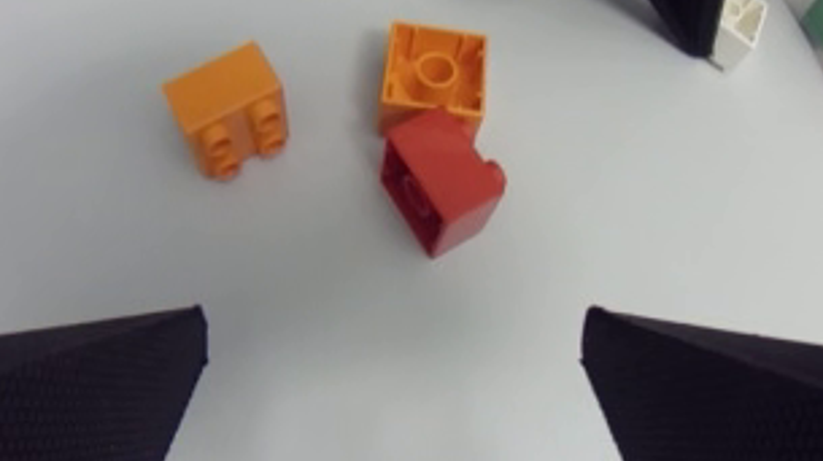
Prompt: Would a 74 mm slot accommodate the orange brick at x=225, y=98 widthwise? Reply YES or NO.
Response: YES

